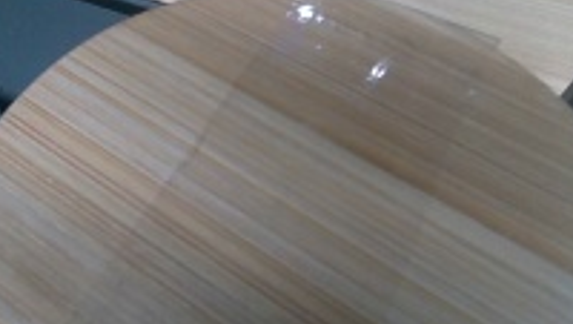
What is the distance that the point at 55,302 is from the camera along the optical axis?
0.06 metres

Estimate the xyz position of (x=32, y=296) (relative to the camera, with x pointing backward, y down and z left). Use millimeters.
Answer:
(-64, 14, 27)

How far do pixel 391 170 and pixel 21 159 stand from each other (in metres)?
0.04

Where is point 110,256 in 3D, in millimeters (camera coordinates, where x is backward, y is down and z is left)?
(-67, 10, 19)

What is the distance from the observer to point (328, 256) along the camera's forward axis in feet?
0.23

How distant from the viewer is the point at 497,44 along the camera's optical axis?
0.31 m

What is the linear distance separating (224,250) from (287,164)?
1.3cm

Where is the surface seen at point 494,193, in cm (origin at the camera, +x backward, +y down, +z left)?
(-7.4, 0.4, -2.3)

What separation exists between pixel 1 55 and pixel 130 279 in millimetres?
245

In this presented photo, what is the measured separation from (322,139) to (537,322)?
3.0cm

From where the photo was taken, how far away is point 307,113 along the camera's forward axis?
7.7 cm

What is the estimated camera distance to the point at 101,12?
29.1cm

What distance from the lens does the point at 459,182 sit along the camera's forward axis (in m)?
0.07

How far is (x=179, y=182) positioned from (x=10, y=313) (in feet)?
0.08

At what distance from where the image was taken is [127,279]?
6.6 cm

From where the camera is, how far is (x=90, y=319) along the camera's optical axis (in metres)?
0.06

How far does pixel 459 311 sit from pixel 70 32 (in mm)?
258

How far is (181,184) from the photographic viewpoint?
71 mm
